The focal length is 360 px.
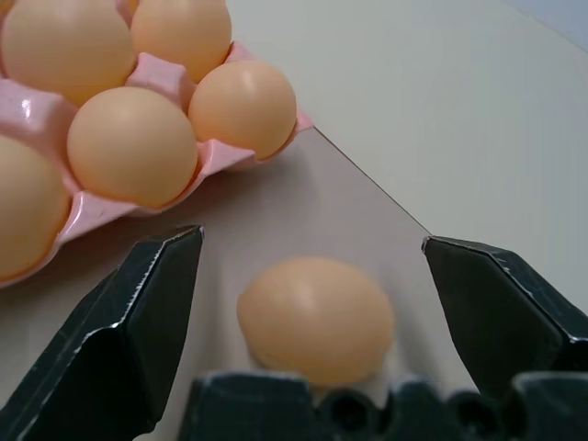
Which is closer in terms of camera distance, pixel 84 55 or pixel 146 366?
pixel 146 366

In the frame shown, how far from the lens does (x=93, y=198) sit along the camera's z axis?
10.6 cm

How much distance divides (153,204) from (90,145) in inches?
0.95

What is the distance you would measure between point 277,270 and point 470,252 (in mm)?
51

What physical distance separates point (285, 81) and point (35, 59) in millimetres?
83

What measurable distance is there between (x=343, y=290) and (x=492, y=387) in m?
0.039

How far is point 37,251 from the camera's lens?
0.095 m

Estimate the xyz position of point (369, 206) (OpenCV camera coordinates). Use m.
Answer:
(0.035, -0.006, 0.160)

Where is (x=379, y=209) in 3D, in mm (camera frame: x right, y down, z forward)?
(40, -4, 160)

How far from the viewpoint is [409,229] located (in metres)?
0.158

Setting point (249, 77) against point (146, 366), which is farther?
point (249, 77)

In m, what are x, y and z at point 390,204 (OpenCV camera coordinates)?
(0.046, -0.007, 0.164)

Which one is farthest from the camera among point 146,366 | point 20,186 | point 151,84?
point 151,84

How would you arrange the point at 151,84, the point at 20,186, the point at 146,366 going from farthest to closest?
1. the point at 151,84
2. the point at 20,186
3. the point at 146,366

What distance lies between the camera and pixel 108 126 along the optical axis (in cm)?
10.3

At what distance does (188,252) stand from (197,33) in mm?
95

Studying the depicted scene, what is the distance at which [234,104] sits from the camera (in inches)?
4.82

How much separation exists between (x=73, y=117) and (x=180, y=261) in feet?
0.242

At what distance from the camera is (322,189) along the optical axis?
0.522 ft

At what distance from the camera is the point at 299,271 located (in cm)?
10.1

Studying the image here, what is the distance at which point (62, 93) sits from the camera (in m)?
0.118

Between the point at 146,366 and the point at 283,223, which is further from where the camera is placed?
the point at 283,223

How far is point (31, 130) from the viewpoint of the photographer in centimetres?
10.9
